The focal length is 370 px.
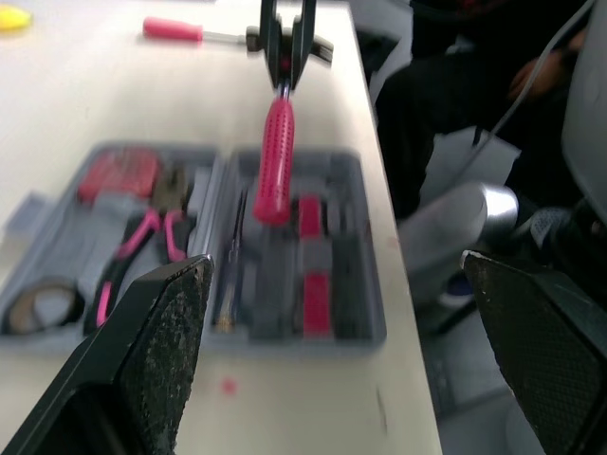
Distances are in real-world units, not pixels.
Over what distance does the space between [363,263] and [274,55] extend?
166 millimetres

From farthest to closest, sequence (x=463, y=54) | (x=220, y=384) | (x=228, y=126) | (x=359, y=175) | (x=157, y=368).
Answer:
(x=463, y=54) → (x=228, y=126) → (x=359, y=175) → (x=220, y=384) → (x=157, y=368)

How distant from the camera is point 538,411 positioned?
73mm

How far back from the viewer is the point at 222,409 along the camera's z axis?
210mm

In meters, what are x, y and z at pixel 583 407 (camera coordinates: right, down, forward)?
(0.046, 0.029, 0.061)

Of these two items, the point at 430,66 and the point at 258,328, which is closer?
the point at 258,328

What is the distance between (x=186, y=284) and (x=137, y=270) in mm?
192

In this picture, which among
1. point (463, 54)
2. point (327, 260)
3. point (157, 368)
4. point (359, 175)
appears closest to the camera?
point (157, 368)

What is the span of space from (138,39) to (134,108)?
190 millimetres

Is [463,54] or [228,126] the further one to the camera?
[463,54]

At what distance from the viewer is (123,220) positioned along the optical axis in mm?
285

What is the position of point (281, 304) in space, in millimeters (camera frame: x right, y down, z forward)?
(-16, 50, 247)

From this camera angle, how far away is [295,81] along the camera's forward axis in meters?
0.28

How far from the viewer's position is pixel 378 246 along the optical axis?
0.962 feet

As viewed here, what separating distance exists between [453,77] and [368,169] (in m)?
0.64

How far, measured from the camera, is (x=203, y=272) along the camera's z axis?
0.10 metres

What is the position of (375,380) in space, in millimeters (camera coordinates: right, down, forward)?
(43, 92, 226)

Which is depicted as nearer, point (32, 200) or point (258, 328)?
point (258, 328)

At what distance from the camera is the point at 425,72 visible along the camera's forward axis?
34.03 inches

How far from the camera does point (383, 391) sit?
22.3cm

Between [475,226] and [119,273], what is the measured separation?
0.34m

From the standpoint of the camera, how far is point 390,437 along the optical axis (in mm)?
208
